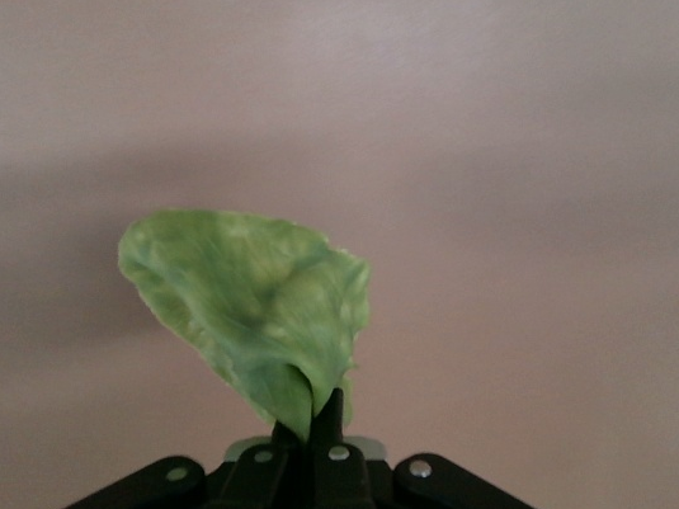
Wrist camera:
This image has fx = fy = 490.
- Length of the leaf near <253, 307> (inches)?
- approx. 3.0 inches
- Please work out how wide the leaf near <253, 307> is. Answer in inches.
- approx. 2.1 inches
